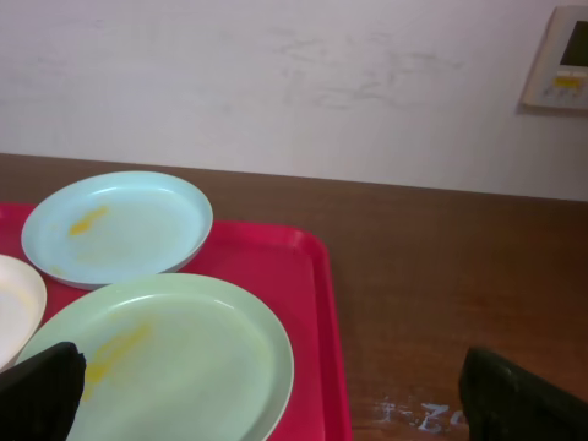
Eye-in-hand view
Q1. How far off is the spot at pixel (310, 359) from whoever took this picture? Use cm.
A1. 31.5 centimetres

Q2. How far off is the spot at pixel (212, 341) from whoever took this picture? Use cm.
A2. 31.4 centimetres

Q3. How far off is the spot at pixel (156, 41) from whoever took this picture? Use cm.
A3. 53.3 centimetres

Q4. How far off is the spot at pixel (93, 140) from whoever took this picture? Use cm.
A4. 59.7 centimetres

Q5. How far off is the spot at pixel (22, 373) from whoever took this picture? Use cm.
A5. 7.2 centimetres

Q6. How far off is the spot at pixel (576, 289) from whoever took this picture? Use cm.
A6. 43.8 centimetres

